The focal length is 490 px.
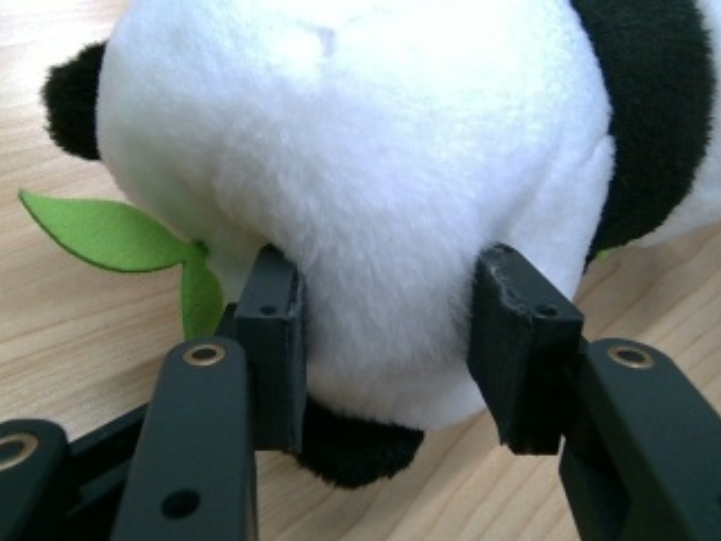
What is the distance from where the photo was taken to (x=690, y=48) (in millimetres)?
119

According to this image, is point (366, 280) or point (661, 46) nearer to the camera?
point (366, 280)

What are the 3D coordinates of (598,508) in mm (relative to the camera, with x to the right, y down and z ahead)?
(31, 31, 66)

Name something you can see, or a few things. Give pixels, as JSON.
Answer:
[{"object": "green felt leaf", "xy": [111, 233]}]

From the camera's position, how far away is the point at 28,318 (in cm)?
14.0

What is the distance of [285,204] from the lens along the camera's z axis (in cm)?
8.3

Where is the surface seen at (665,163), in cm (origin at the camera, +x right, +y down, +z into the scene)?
(7.8, -2.8, 12.9)

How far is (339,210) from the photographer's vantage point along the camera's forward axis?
82 mm

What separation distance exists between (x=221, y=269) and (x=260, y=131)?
37 millimetres

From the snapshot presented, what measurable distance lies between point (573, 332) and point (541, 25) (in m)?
0.058

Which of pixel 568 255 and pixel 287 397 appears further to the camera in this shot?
pixel 568 255

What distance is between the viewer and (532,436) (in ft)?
0.248

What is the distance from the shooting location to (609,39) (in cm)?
10.0

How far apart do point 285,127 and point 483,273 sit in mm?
42

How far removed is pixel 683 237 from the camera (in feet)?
0.821

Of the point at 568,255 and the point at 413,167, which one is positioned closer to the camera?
the point at 413,167

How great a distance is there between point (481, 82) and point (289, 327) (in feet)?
0.177

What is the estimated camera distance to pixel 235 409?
0.060 meters
